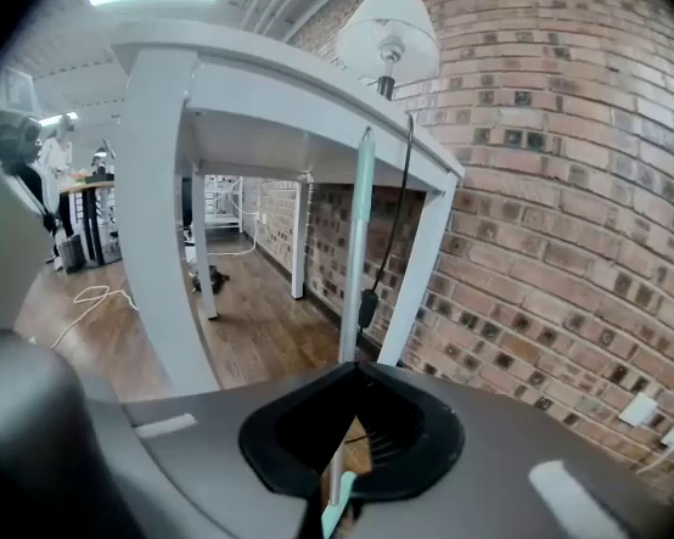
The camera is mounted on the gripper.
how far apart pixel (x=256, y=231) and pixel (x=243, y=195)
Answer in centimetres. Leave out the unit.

86.5

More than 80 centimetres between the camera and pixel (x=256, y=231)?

Yes

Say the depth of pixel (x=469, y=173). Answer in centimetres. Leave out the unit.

37.2

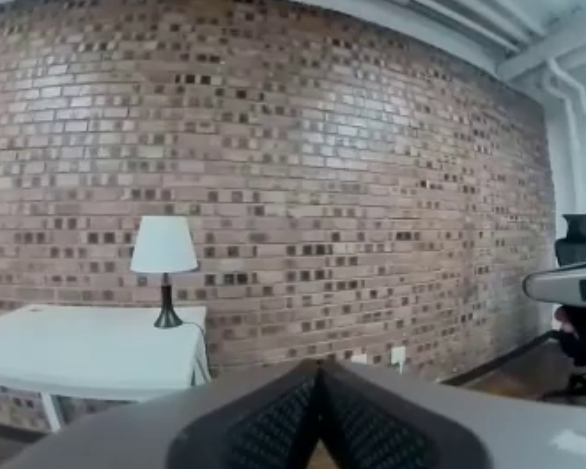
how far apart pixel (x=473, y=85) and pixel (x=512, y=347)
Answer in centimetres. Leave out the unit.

212.6

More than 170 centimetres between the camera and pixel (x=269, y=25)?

No

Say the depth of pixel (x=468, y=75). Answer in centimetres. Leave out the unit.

159.0

